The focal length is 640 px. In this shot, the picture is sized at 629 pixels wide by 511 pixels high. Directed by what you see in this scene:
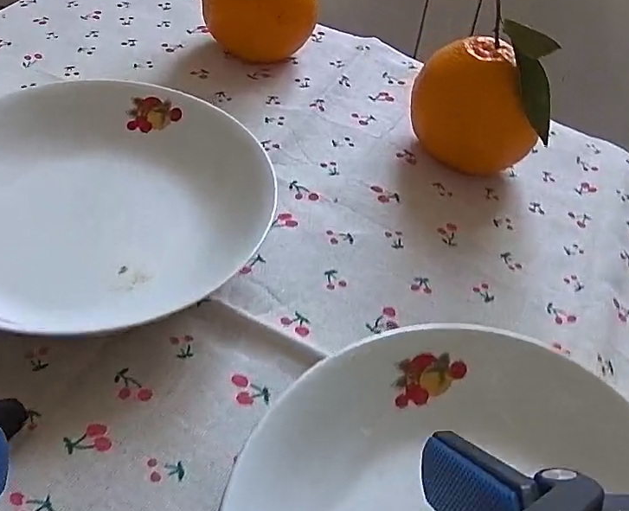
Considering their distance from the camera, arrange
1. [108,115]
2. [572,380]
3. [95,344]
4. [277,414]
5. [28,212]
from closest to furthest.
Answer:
[277,414]
[572,380]
[95,344]
[28,212]
[108,115]

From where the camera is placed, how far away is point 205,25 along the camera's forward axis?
43.1 centimetres

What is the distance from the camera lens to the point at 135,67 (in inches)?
16.46

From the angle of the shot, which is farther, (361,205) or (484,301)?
(361,205)

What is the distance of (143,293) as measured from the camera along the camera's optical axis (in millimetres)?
273

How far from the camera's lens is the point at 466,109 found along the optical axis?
13.84 inches

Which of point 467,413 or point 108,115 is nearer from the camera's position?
point 467,413

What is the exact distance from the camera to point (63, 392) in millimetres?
238

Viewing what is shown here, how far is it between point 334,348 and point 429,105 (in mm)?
166

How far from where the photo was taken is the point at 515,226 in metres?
0.36

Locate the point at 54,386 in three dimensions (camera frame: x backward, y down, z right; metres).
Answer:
(-0.239, 0.053, -0.103)

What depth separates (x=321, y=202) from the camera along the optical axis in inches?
13.66

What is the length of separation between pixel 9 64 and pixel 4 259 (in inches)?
7.77

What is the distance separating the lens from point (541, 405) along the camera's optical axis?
24.2 centimetres

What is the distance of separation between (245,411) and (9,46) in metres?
0.34

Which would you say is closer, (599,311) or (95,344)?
(95,344)

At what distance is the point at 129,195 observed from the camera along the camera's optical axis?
1.071ft

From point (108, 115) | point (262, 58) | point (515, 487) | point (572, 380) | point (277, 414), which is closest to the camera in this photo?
point (515, 487)

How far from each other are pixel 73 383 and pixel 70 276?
5.8 centimetres

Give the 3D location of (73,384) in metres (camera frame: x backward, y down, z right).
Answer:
(-0.242, 0.052, -0.096)

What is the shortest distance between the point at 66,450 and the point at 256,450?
77mm

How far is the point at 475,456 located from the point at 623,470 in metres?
0.15

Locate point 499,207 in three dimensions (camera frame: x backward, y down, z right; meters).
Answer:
(-0.373, -0.029, 0.111)
